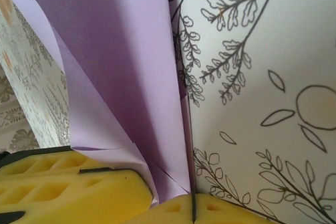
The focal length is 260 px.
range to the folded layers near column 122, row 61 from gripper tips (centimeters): 6
